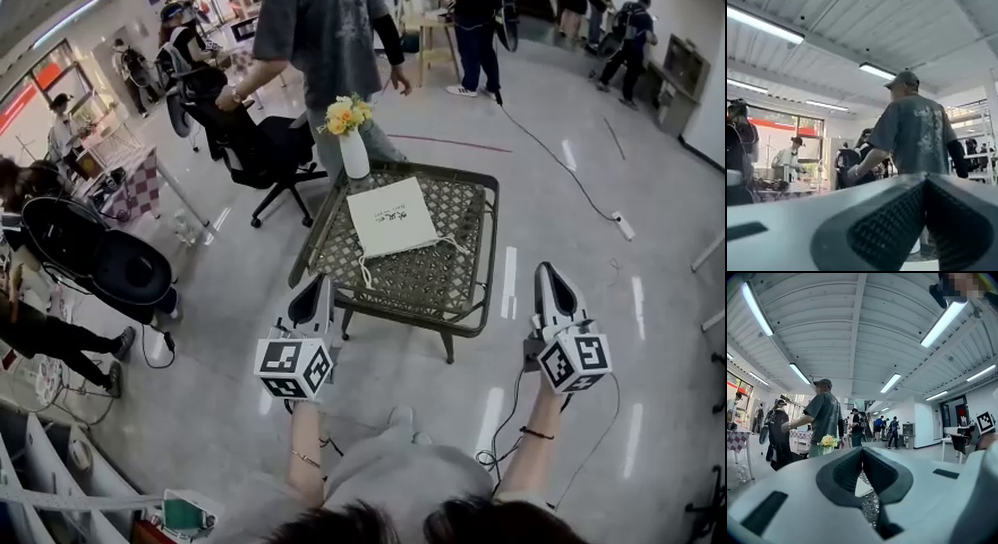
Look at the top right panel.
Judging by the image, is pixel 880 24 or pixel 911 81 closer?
pixel 911 81

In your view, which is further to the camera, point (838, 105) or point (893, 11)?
point (838, 105)

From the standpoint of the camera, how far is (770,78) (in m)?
3.995

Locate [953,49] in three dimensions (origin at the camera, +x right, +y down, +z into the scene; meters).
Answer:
(1.490, -1.446, 2.534)

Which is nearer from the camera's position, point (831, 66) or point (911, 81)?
point (911, 81)

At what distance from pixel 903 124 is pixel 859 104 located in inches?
169.80

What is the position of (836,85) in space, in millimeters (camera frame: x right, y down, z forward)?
(-681, -1199, 4488)

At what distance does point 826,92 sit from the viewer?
185.70 inches

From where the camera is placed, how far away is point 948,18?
1856 mm

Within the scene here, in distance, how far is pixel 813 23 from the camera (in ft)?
7.654

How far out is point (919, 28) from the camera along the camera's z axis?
2.160 m

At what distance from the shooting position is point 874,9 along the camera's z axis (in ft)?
6.401

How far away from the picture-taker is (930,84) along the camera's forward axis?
4.031 m

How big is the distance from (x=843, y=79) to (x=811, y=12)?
2048 millimetres

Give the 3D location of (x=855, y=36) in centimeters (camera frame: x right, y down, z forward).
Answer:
(-18.7, -147.8, 254.8)

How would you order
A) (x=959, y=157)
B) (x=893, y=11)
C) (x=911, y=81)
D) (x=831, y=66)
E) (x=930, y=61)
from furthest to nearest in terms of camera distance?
(x=831, y=66) > (x=930, y=61) > (x=893, y=11) > (x=911, y=81) > (x=959, y=157)

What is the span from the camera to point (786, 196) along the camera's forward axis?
1784mm

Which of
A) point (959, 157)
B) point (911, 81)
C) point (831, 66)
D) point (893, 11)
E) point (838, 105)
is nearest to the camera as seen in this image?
point (959, 157)

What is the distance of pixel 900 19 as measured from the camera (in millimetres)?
2052

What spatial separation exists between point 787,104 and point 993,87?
576.8cm

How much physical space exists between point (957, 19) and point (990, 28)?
1.943 ft

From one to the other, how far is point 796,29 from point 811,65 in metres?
1.133

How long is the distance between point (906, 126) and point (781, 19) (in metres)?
2.460
